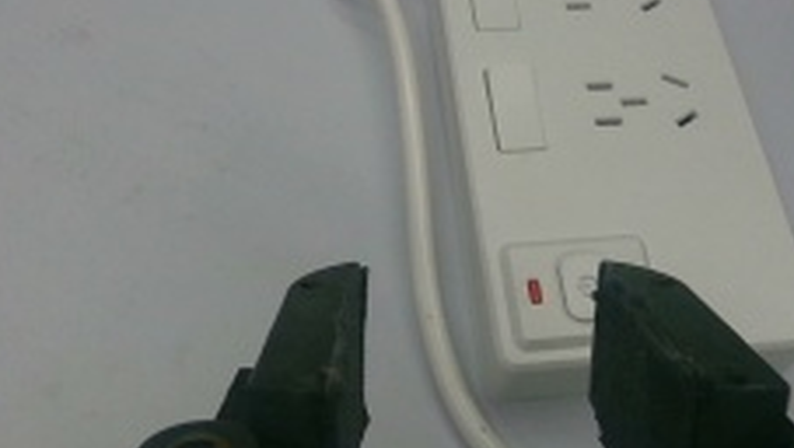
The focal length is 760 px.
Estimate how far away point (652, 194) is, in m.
0.205
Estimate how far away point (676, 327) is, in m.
0.085
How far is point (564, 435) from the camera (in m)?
0.201
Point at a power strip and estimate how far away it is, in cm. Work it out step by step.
Location: (610, 166)
Opposite edges: (450, 132), (739, 96)
Apparent size = √((739 - 450)² + (132 - 96)²) = 291 px
Real size ≈ 8.5 cm
Depth = focal length · real size / apparent size = 760 · 8.5 / 291 = 22.2 cm
